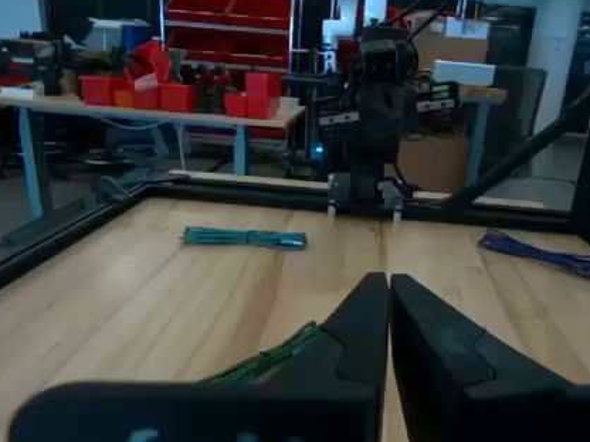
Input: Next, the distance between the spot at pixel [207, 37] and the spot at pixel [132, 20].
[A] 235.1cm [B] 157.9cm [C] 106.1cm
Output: [C] 106.1cm
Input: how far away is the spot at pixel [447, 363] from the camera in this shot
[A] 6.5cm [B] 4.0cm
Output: [A] 6.5cm
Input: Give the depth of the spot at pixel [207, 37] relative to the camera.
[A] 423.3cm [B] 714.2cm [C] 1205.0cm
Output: [A] 423.3cm
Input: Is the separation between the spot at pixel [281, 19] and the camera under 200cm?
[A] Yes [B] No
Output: [B] No
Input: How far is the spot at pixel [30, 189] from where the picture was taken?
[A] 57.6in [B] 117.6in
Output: [B] 117.6in
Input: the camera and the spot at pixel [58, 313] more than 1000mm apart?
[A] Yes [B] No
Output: [B] No
